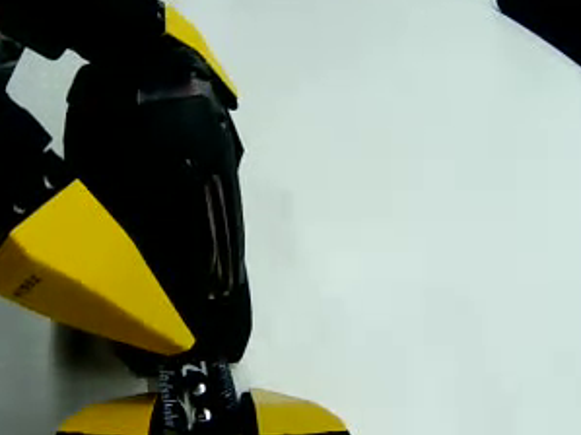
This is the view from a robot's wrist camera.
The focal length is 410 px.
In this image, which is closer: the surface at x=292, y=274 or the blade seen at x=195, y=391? The blade seen at x=195, y=391 is in front.
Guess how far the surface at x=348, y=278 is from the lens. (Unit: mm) Maybe 163 millimeters.
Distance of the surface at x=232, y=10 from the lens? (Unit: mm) It's roughly 341 millimeters from the lens.
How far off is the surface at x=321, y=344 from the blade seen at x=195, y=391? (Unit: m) I get 0.050 meters.
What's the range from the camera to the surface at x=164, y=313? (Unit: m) About 0.085 meters.
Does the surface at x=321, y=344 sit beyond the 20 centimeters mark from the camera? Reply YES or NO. NO
